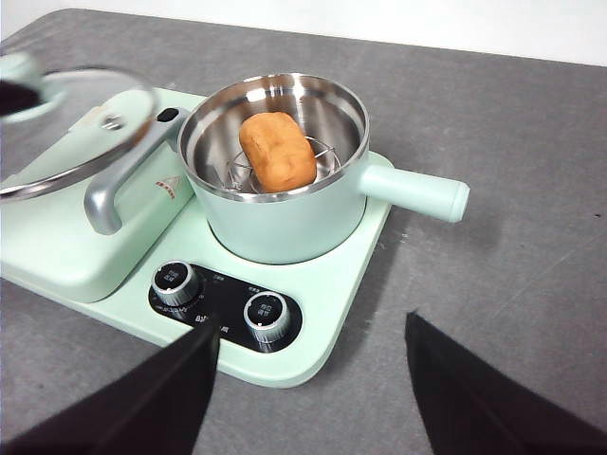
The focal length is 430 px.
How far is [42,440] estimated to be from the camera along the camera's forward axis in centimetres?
6.7

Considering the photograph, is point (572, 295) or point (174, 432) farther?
point (572, 295)

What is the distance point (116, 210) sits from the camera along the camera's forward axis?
35.8 cm

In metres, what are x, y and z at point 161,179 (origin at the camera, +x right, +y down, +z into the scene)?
(-0.139, -0.043, 0.398)

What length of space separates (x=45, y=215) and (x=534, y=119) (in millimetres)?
560

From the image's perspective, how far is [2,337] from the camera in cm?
40.9

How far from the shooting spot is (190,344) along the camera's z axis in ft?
0.332

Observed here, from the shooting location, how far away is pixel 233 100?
1.299ft

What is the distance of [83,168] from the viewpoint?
356 millimetres

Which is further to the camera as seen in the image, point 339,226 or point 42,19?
point 42,19

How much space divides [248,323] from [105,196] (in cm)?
15.6

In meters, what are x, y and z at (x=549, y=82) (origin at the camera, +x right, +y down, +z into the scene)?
(0.330, -0.198, 0.595)

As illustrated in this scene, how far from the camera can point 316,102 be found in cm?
39.2

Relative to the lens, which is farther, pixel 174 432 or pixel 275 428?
pixel 275 428

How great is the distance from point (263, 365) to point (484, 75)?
1.733ft

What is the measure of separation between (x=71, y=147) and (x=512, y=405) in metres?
0.483

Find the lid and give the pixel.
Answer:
(70, 129)

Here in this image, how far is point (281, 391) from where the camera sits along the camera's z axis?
0.355 meters

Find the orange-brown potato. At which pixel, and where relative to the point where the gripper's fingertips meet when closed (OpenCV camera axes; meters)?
(277, 149), offset (-0.028, -0.091, 0.217)
